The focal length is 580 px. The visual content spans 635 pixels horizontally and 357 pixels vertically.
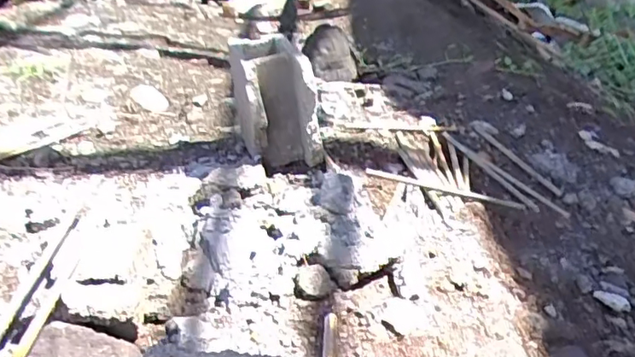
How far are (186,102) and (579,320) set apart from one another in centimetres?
99.3

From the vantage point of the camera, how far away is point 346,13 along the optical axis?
251.5cm

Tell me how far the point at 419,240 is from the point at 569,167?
0.509 metres

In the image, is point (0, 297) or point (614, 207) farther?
point (614, 207)

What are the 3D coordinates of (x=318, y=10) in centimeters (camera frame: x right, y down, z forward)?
(0.6, -74.4, 257.2)

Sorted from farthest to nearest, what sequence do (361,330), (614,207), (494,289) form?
(614,207)
(494,289)
(361,330)

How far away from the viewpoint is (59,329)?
57.1cm

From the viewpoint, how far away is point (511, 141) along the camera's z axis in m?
1.235

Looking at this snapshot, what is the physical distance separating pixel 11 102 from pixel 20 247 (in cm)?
64.7

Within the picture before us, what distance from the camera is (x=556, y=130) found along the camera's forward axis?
4.466ft

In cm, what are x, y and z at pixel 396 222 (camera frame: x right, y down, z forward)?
(11.2, 6.2, 82.1)

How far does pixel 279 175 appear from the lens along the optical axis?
95.7cm

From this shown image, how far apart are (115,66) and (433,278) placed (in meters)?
1.202

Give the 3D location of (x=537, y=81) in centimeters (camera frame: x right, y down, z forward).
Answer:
(69.7, -30.7, 183.8)

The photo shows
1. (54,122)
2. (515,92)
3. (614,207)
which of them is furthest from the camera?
(515,92)

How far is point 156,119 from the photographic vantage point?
49.74 inches

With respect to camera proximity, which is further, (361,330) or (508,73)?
(508,73)

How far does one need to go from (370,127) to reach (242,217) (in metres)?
0.471

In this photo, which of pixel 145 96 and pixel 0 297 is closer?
pixel 0 297

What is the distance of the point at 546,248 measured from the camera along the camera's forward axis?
85.1 cm

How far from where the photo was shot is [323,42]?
5.677 feet

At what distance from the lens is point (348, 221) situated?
29.56 inches

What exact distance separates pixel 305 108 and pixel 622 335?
539mm
